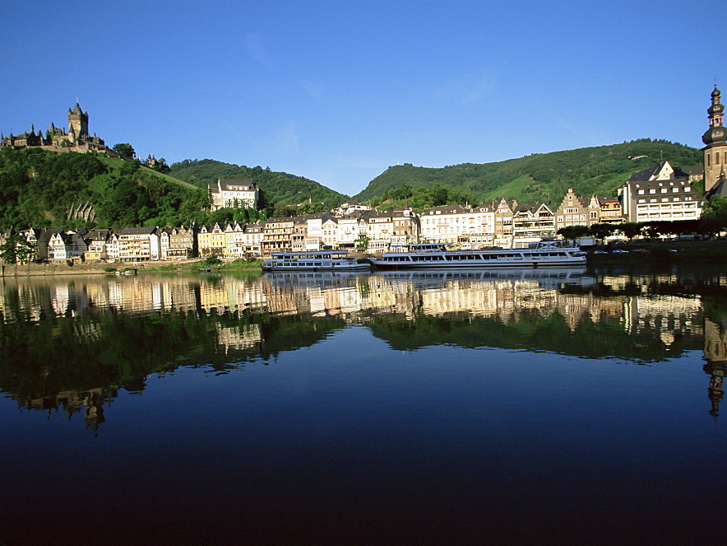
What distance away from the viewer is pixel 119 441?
37.9ft

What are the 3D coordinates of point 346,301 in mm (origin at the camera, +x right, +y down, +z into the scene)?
(-1256, 2107, 37903)

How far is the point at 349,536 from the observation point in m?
7.61

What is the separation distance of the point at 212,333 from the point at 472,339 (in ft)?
42.0

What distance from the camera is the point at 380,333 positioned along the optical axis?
23.5 metres

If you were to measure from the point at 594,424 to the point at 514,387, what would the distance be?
9.68 feet

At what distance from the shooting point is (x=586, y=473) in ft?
30.2

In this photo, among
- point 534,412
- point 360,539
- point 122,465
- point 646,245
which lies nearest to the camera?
point 360,539

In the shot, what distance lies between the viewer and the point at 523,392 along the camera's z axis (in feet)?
45.4

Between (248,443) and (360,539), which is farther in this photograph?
(248,443)

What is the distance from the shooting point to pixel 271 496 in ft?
29.0

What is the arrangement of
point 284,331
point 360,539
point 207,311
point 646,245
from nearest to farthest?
point 360,539, point 284,331, point 207,311, point 646,245

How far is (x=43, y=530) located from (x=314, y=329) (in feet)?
58.5

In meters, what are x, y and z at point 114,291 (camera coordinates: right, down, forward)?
(-27.47, 2.03, 56.05)

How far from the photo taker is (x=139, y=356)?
2025cm

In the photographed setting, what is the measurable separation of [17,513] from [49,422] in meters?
4.95

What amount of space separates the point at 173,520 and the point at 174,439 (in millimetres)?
3551

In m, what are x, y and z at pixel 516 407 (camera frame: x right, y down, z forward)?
(3.84, 3.36, 12.73)

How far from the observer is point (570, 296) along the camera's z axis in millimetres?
35366

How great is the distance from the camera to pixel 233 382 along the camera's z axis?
1604 cm

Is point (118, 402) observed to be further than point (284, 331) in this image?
No

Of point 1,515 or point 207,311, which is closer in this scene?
point 1,515

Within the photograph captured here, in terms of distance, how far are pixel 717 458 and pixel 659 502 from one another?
8.12ft
